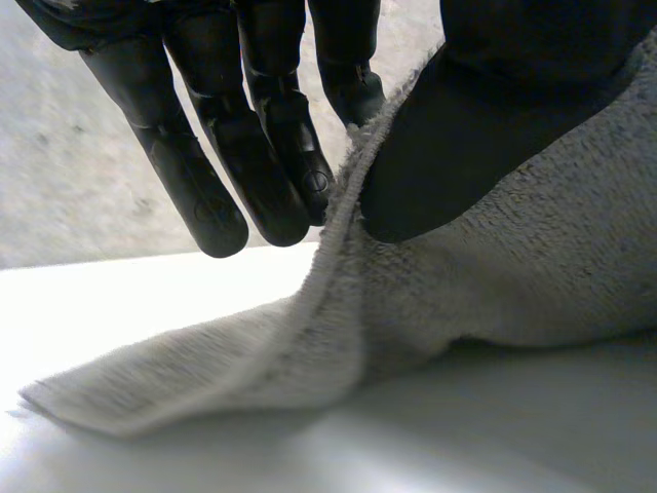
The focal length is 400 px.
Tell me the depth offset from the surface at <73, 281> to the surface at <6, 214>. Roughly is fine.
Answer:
about 6 cm
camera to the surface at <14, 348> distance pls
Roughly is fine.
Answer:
about 22 cm
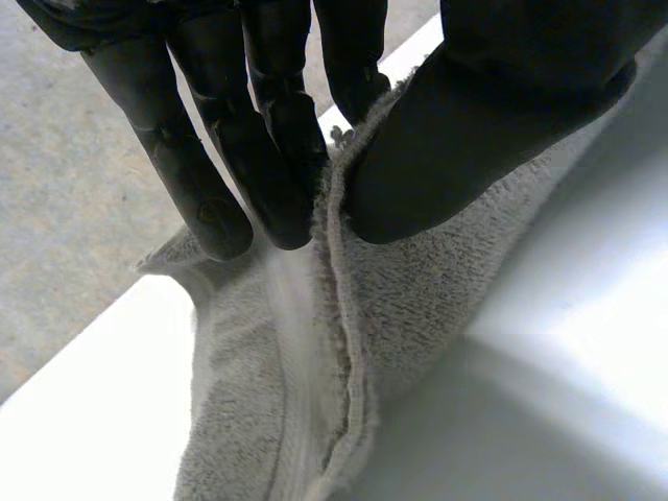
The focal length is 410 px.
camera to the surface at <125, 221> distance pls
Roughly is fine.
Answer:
about 60 cm
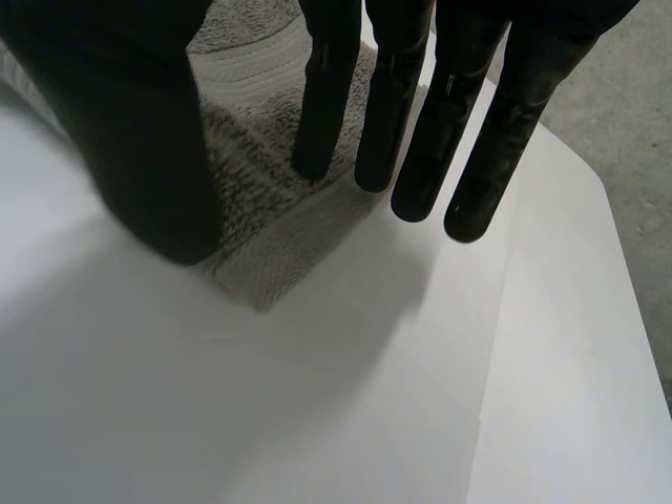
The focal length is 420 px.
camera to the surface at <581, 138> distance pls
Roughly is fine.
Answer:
about 56 cm
